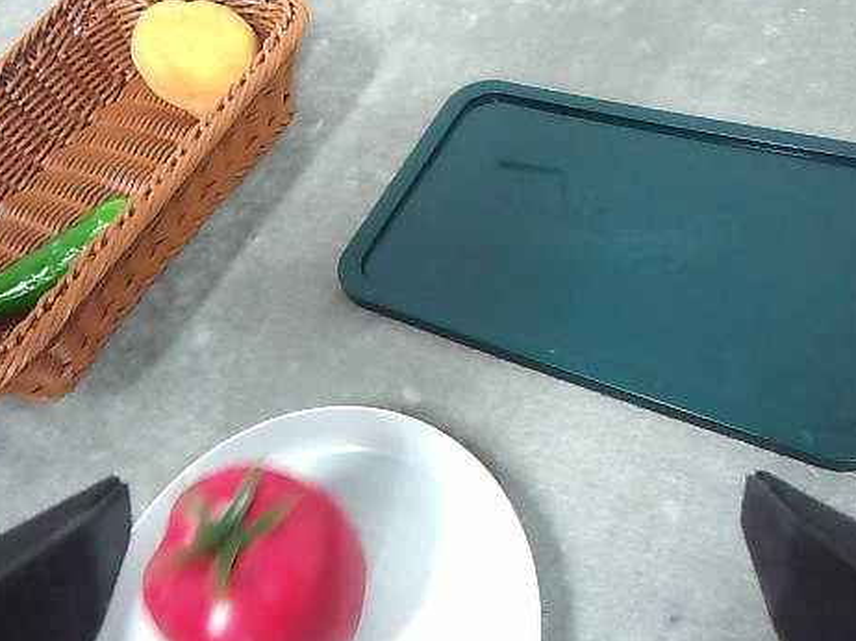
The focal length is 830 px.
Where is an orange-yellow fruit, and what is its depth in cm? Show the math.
Pixel: (191, 45)
Opposite edges: (156, 91), (219, 6)
Apparent size = √((219 - 156)² + (91 - 6)²) = 106 px
Physical size ≈ 6.2 cm
Depth = focal length · physical size / apparent size = 830 · 6.2 / 106 = 48.5 cm
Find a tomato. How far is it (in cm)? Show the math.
Pixel: (254, 595)
Opposite edges: (161, 541), (359, 620)
Apparent size = √((359 - 161)² + (620 - 541)²) = 213 px
Physical size ≈ 8.0 cm
Depth = focal length · physical size / apparent size = 830 · 8.0 / 213 = 31.2 cm
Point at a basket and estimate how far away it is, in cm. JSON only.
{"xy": [60, 132], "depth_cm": 55.6}
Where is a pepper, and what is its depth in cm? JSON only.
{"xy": [10, 289], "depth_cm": 44.1}
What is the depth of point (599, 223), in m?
0.413
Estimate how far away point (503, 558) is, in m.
0.322
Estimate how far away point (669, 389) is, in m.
0.351
